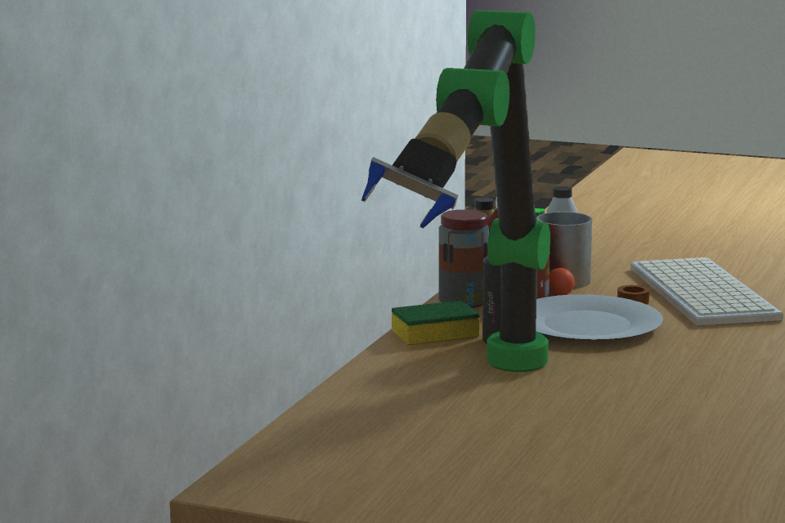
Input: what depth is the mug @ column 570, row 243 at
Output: 2.61 meters.
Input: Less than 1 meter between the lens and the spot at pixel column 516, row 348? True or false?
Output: False.
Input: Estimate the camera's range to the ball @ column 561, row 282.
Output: Close to 2.57 meters.
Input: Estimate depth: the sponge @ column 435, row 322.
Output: 2.38 meters or so.
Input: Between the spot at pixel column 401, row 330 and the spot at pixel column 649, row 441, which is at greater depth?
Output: I'd go with the spot at pixel column 401, row 330.
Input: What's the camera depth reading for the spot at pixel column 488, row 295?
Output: Somewhere near 2.35 meters.
